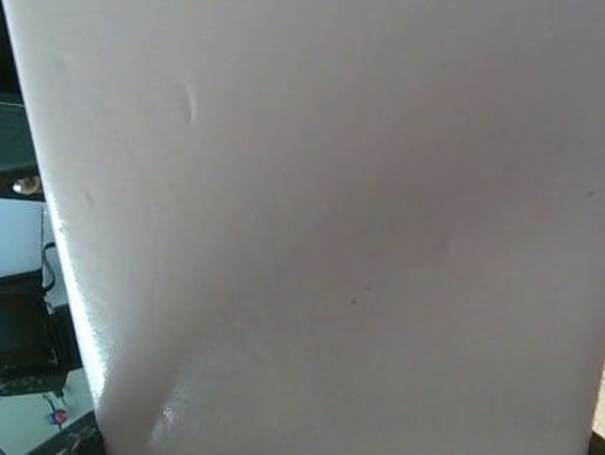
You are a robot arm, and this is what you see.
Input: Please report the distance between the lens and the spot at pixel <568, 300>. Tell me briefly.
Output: From the lens, the spot at pixel <568, 300> is about 6.4 cm away.
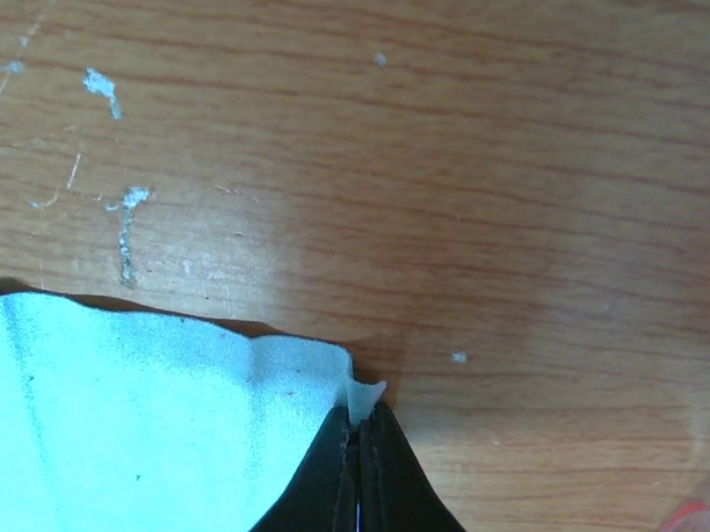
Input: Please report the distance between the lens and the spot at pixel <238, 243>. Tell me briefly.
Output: From the lens, the spot at pixel <238, 243> is about 7.9 cm away.
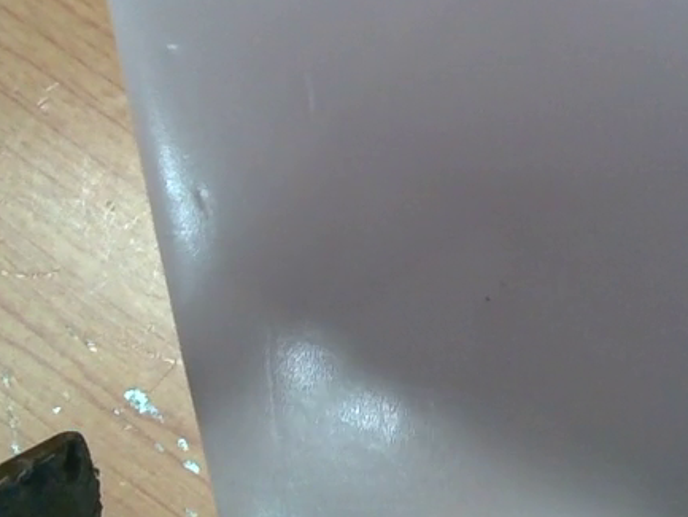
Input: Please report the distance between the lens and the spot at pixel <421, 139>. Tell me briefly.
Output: From the lens, the spot at pixel <421, 139> is about 6.7 cm away.
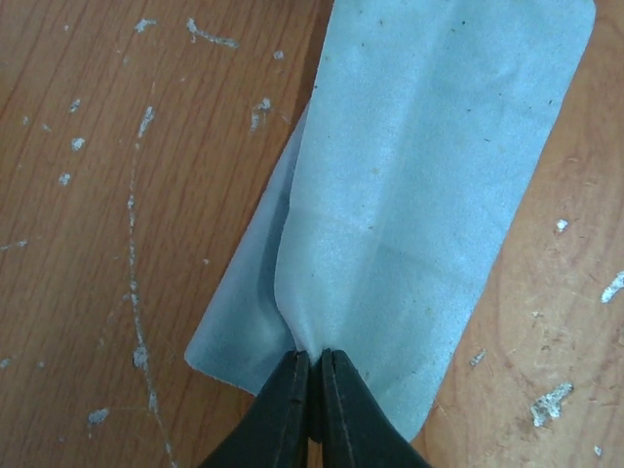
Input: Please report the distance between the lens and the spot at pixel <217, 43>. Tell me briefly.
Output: From the lens, the spot at pixel <217, 43> is about 12.2 cm away.
